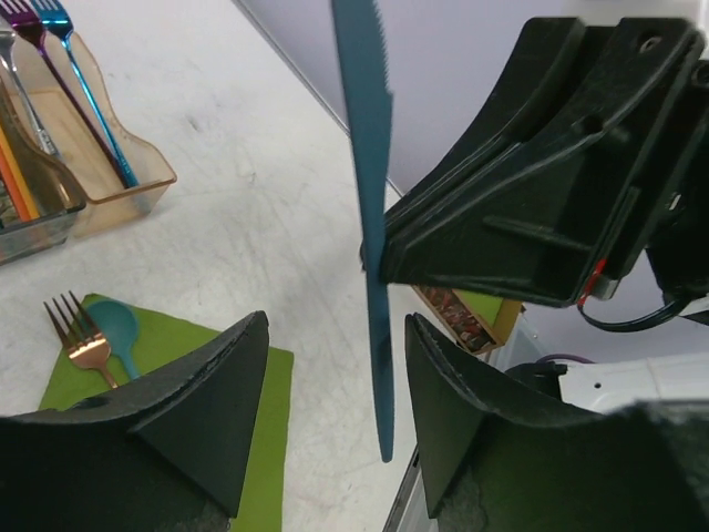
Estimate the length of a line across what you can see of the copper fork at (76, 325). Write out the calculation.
Real size ≈ 6.8 cm
Edge pixels: (61, 295), (99, 371)
Size in pixels = sqrt((99 - 61)^2 + (371 - 295)^2) = 85 px
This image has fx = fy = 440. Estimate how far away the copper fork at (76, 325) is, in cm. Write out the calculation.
Depth = focal length * real size / size in pixels = 440 * 6.8 / 85 = 35.2 cm
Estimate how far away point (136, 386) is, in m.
0.08
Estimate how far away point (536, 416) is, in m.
0.06
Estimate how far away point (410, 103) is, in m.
0.69
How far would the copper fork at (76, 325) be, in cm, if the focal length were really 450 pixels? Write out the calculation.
Depth = focal length * real size / size in pixels = 450 * 6.8 / 85 = 36.0 cm
